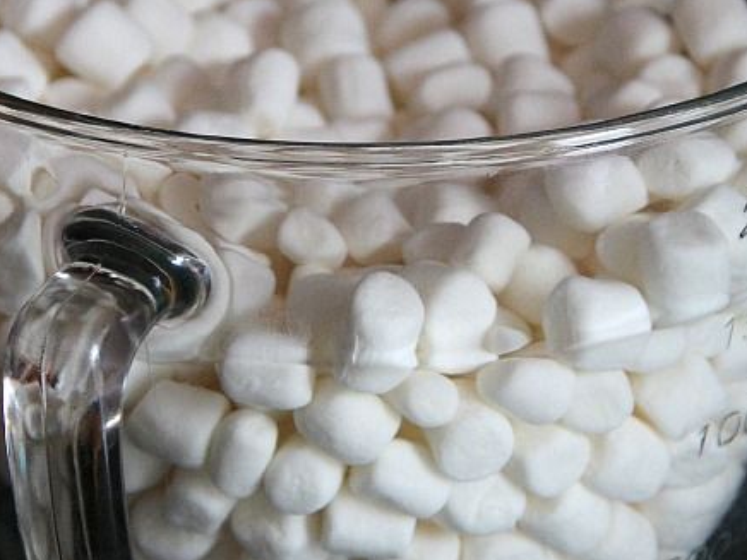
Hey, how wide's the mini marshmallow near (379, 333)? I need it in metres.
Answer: around 0.013 metres
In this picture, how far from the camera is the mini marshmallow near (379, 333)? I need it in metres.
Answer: around 0.479 metres
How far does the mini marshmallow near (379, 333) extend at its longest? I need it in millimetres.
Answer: around 20 millimetres
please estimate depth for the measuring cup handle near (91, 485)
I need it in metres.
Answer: around 0.488 metres
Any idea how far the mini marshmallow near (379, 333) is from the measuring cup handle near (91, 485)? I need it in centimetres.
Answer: around 5.6 centimetres
